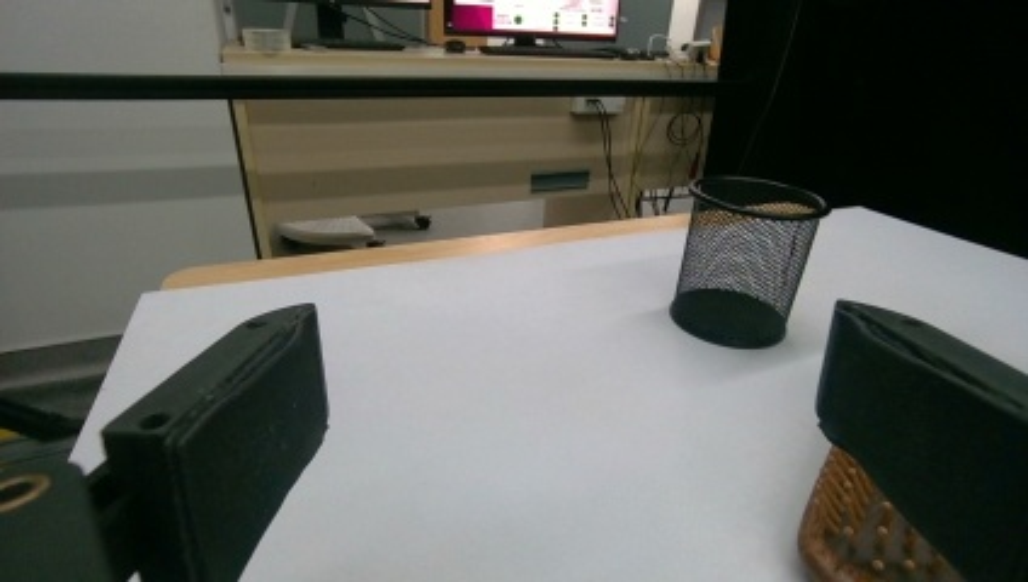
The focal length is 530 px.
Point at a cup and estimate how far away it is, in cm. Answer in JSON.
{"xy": [755, 219], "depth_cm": 32.2}
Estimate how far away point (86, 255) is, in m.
1.22
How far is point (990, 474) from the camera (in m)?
0.06
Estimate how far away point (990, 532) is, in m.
0.06
